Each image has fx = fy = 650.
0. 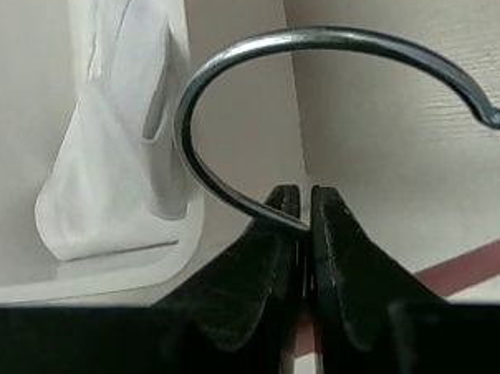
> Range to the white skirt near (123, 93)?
36.6 centimetres
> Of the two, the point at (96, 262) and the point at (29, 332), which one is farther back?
the point at (96, 262)
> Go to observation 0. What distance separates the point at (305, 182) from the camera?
47.5 centimetres
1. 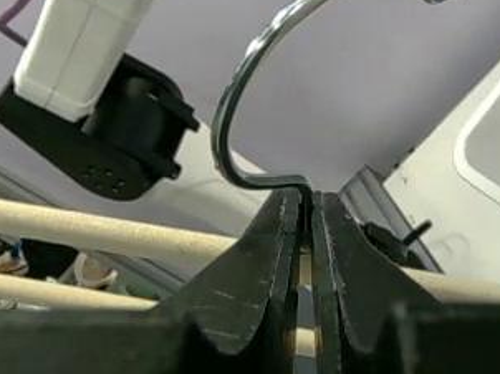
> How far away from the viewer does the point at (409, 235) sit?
74.6 centimetres
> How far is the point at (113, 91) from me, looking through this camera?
49.2 centimetres
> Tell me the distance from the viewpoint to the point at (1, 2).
68.2 centimetres
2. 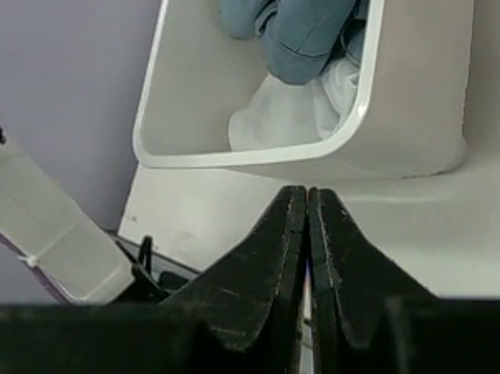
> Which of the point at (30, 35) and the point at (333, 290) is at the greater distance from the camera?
the point at (30, 35)
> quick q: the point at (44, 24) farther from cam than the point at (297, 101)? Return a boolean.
true
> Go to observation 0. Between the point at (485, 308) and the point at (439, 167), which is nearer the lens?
the point at (485, 308)
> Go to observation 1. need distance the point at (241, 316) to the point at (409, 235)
69.5 centimetres
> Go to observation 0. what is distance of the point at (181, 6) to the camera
34.9 centimetres
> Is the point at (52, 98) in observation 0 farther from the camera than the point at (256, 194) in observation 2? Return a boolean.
false
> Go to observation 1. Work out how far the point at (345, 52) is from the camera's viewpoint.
82.7 centimetres
